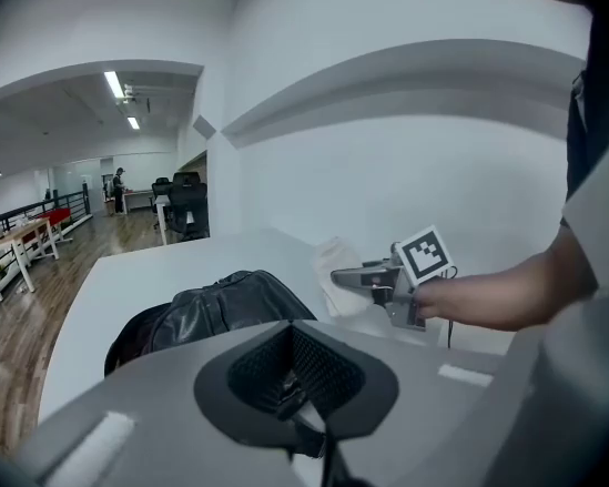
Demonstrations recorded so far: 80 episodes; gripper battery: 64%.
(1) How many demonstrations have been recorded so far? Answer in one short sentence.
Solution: So far, 80 episodes have been recorded.
(2) Estimate how far the spot at pixel 217,308 lies from the spot at 354,290 in the physical scene. Answer in centimetres.
Solution: 25.8
(3) Does the camera see the spot at pixel 217,308 from a shorter distance than the spot at 163,233?
Solution: yes
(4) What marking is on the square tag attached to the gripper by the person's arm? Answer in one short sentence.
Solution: It has a black and white blocky marker pattern.
(5) How much extra depth does the spot at 245,98 have over the spot at 354,292, in centimetres?
Solution: 51.5
(6) The spot at 354,290 is how far from the camera, in centimetres?
Solution: 29.7
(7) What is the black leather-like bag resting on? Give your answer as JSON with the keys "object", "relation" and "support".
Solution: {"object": "black bag", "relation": "on", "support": "white table"}
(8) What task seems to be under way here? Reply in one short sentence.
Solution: Someone seems to be using hand-held grippers to handle a pale cloth near a black bag on a table.
